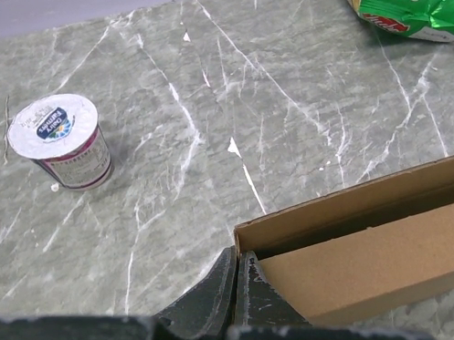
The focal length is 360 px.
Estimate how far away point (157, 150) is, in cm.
36.4
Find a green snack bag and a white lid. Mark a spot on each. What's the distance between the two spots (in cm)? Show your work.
Green snack bag: pixel (437, 17), depth ≈ 39.6 cm
White lid: pixel (58, 122), depth ≈ 30.0 cm
Difference across the image ≈ 39.7 cm
Depth difference = 39.6 - 30.0 = 9.6 cm
Straight-line distance = √(difference across the image² + depth difference²) = √(39.7² + 9.6²) = 40.8 cm
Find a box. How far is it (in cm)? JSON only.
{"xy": [378, 245], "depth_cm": 16.0}
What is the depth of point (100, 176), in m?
0.331
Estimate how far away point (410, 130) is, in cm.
37.0
